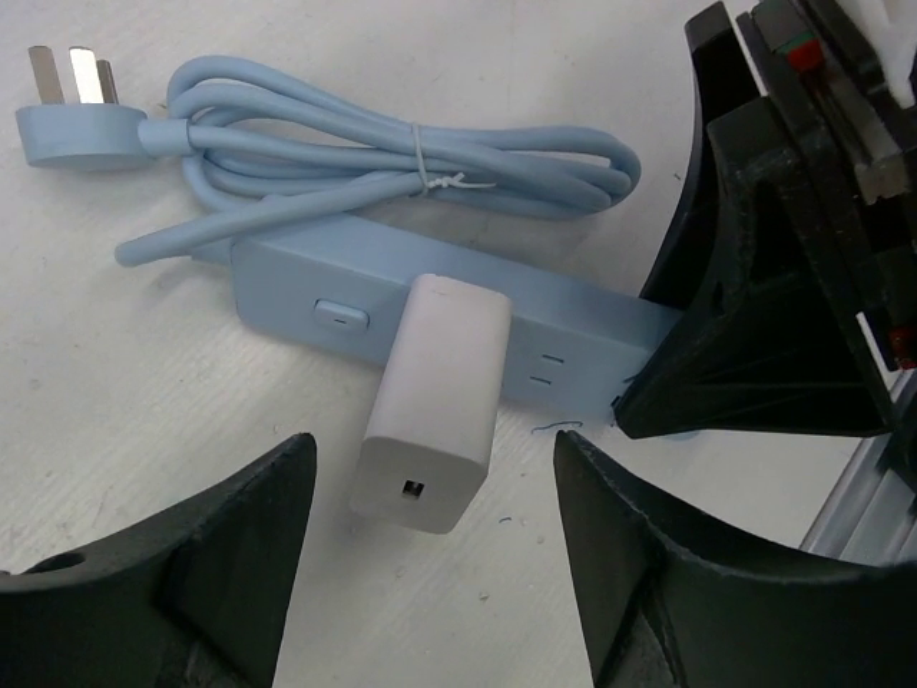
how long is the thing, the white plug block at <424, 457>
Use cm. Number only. 7.3
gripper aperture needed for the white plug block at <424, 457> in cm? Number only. 3.1
